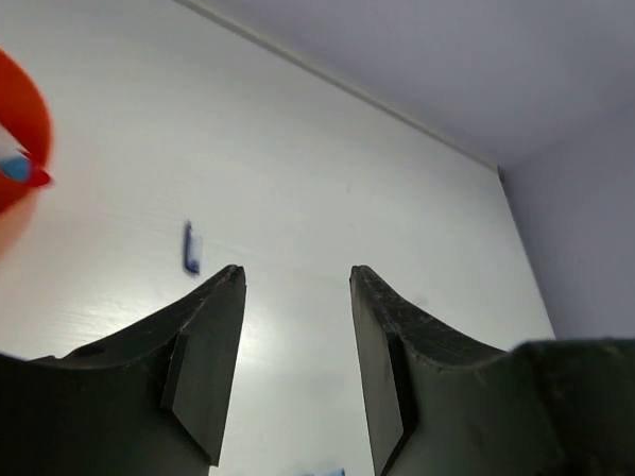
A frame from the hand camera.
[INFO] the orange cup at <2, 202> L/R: left
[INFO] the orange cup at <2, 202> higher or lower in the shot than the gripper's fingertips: higher
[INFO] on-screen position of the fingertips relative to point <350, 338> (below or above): above
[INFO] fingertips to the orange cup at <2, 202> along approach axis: 7 centimetres
